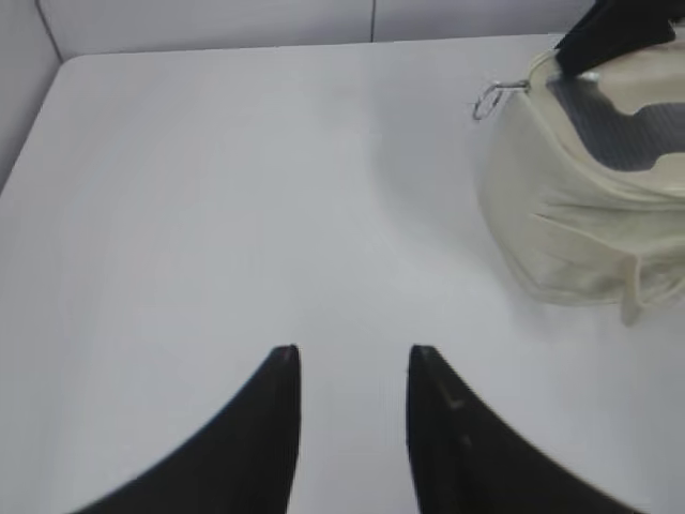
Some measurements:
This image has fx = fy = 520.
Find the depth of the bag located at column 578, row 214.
Approx. 14.0 inches.

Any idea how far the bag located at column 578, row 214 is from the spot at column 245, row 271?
Approx. 10.1 inches.

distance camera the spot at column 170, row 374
Approx. 15.1 inches.

